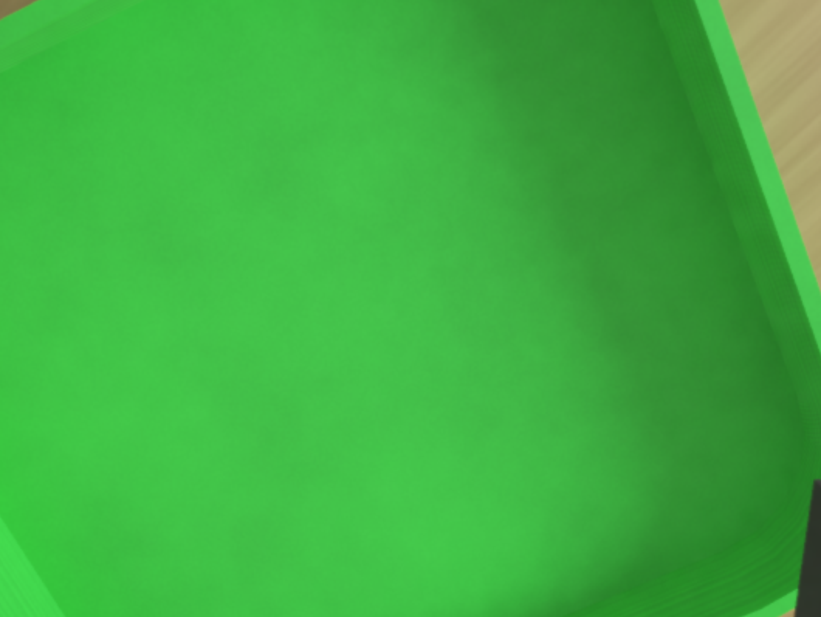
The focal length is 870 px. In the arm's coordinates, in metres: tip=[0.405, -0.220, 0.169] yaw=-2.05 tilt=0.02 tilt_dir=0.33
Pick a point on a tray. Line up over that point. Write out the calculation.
Tray: at (358, 310)
Where the gripper would land: (366, 312)
Offset right in the image ≈ -0.002 m
Offset up in the image ≈ 0.000 m
Image right, in the arm's axes = (cos(yaw), sin(yaw)) = (cos(-2.05), sin(-2.05)) = (-0.461, -0.887)
Image up, in the arm's axes = (-sin(yaw), cos(yaw)) = (0.887, -0.461)
Move = offset right × image right + offset up × image up = -0.002 × (-0.461, -0.887) + 0.000 × (0.887, -0.461) = (0.001, 0.002) m
Target = tip + move = (0.405, -0.220) + (0.001, 0.002) = (0.406, -0.218) m
Distance to move = √(0.001² + 0.002²) = 0.002 m
Lined up before the move (within 0.02 m)? 0.002 < 0.02, so yes
